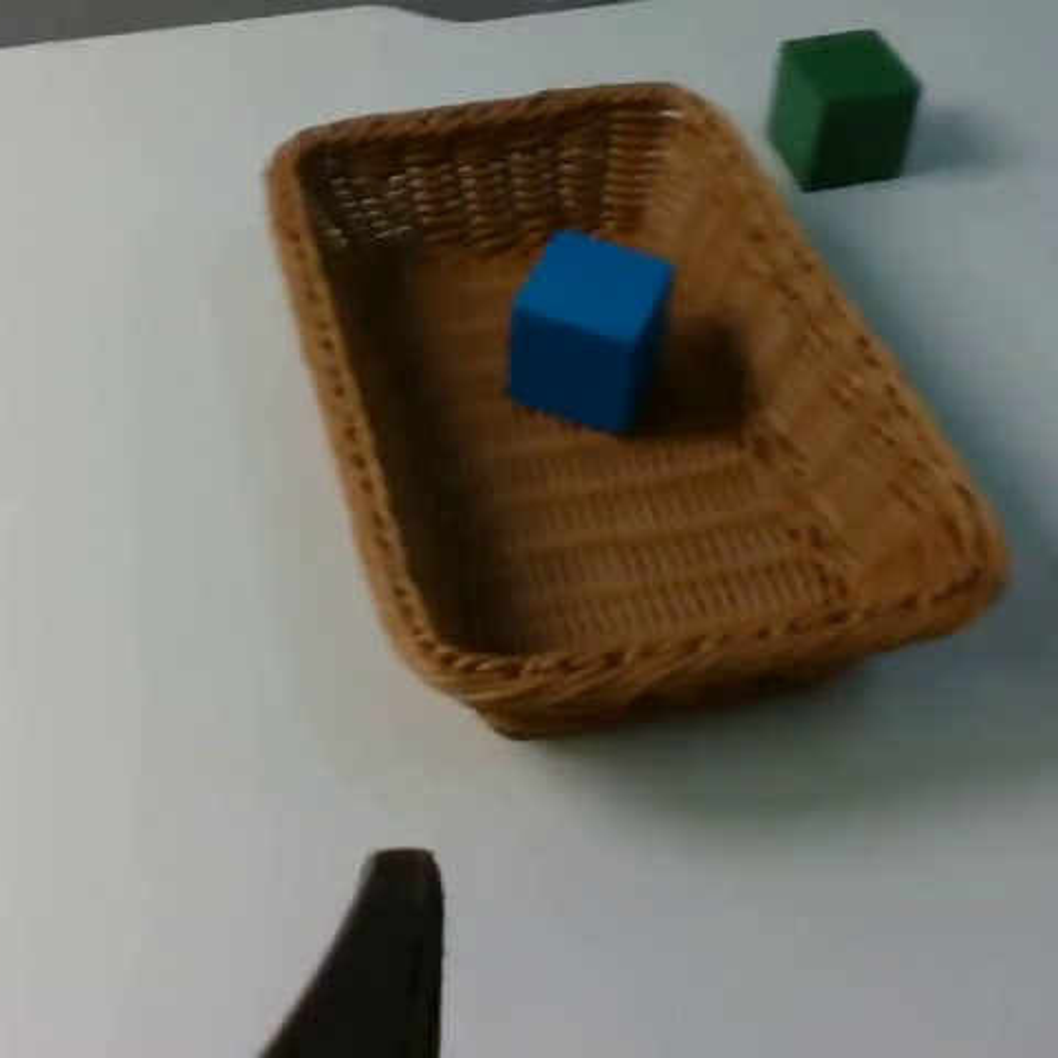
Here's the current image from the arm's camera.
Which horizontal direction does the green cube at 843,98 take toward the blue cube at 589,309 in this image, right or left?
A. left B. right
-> A
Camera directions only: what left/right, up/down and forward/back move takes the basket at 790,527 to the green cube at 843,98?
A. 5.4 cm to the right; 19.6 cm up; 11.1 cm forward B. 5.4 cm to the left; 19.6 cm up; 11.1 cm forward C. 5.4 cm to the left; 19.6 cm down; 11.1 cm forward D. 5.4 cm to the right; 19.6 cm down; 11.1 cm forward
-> A
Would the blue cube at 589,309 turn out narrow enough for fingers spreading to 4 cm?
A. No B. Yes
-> A
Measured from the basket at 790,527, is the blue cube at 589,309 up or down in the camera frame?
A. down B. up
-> B
